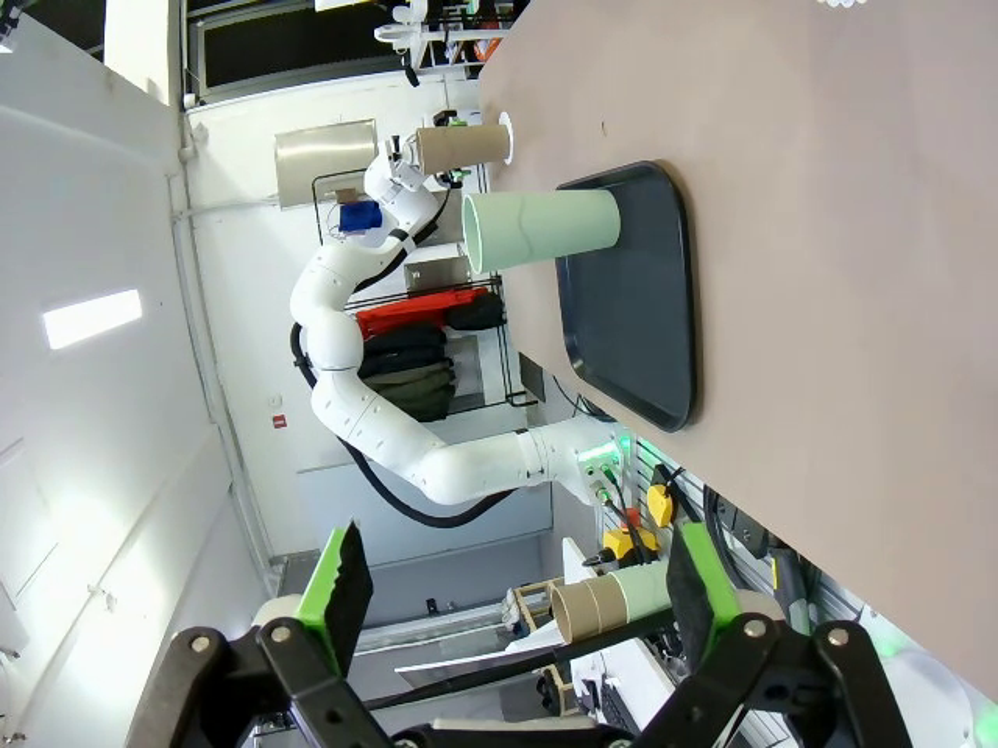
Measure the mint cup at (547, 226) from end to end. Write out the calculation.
Real size ≈ 17.1 cm
Edge pixels: (465, 235), (620, 219)
Size in the image = √((620 − 465)² + (235 − 219)²) = 156 px
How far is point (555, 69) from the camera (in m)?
0.66
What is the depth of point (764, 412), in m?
0.40
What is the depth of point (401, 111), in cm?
391.5
